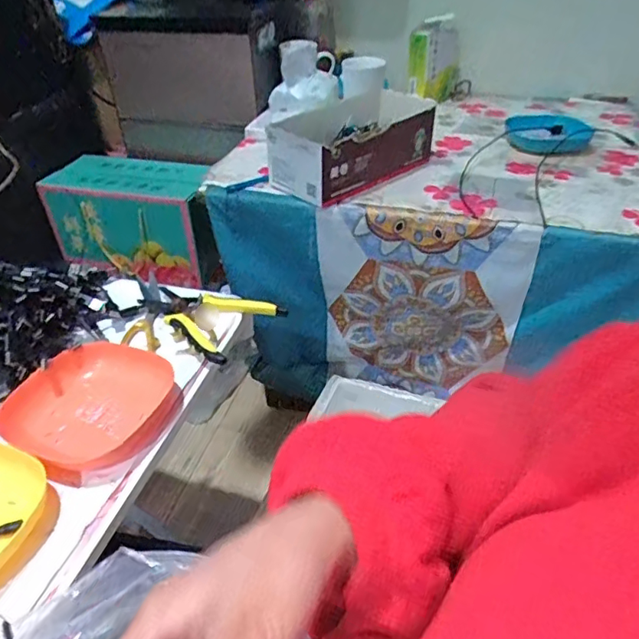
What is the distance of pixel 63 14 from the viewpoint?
3.437 feet

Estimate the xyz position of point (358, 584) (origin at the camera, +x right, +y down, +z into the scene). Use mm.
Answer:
(19, 128, 263)

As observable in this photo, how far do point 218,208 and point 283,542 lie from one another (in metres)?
0.671

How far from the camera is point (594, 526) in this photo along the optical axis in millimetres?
247

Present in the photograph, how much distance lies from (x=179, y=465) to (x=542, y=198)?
808 millimetres

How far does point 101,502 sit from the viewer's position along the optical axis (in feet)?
1.446

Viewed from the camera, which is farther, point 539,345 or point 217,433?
point 217,433

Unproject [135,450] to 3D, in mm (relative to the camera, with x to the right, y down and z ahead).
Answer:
(-162, 116, 479)

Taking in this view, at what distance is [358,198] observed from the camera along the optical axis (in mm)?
797

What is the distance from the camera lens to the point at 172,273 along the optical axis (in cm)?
109.3

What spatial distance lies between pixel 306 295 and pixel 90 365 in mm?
442

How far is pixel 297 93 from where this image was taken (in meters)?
0.928

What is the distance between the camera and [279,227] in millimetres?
840

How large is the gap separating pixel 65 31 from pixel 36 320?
73.1cm

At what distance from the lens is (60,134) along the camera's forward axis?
1.116m

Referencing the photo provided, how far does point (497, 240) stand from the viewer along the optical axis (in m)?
0.758

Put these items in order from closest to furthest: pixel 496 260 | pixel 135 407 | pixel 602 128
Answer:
pixel 135 407 → pixel 496 260 → pixel 602 128

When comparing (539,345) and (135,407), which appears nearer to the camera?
(135,407)

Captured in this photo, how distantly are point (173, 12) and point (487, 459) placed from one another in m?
1.079

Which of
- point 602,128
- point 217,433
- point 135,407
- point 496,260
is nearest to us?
point 135,407

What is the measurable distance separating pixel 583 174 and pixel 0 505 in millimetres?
877

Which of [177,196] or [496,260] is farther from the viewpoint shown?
[177,196]

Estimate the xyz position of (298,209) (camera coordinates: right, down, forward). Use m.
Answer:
(-0.031, -0.162, 0.804)
